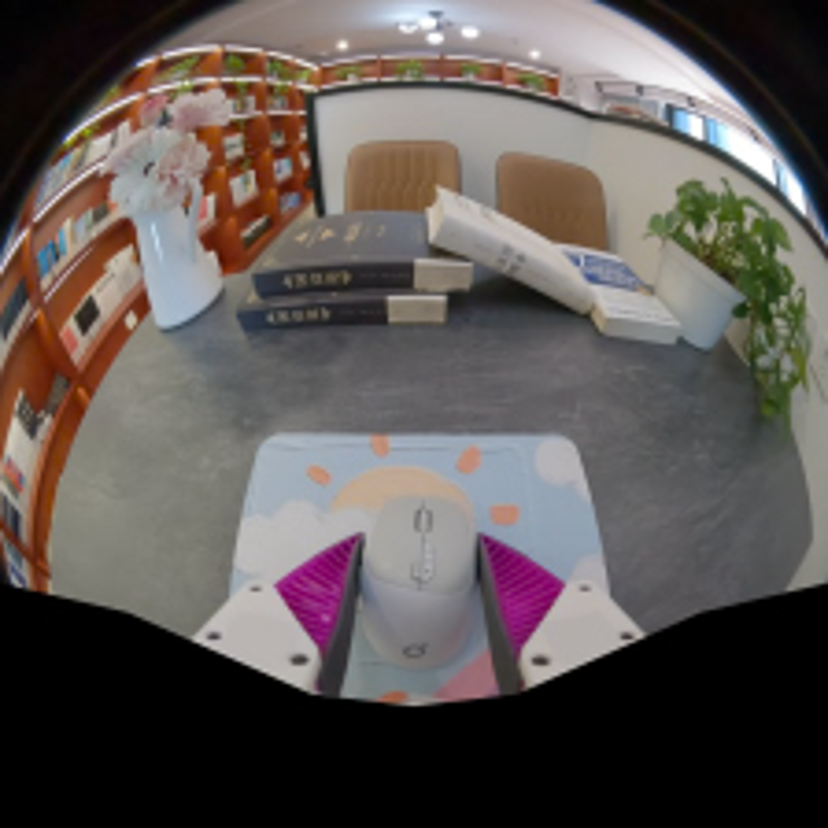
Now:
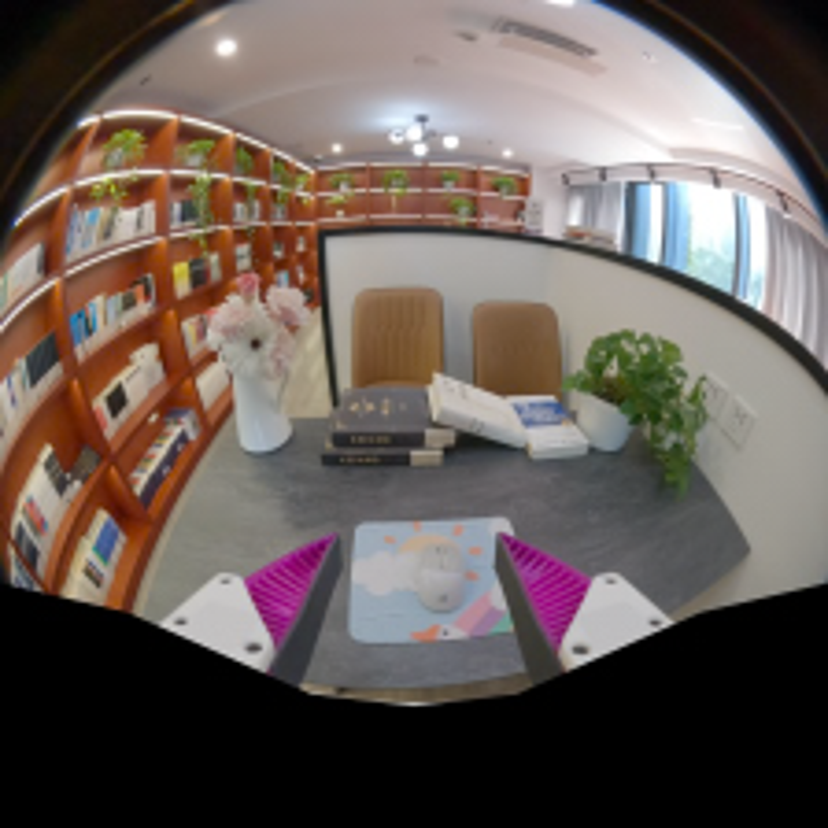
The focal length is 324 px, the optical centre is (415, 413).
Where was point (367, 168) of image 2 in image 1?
[378, 60]
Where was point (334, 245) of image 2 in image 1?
[325, 105]
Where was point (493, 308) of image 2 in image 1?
[524, 159]
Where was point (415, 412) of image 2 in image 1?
[403, 238]
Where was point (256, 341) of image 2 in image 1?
[151, 164]
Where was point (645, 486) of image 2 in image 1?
[745, 414]
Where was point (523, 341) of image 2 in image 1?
[562, 204]
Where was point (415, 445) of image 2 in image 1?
[397, 287]
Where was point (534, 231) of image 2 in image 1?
[570, 102]
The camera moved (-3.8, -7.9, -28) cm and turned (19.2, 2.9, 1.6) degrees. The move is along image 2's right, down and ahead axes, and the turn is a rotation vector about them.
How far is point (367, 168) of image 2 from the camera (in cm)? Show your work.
Match in image 1: (378, 60)
Lens distortion: too large to triangulate
Depth by eye ≈ 353.8 cm
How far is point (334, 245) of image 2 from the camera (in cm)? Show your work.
Match in image 1: (325, 105)
Lens distortion: too large to triangulate
Depth by eye ≈ 135.2 cm
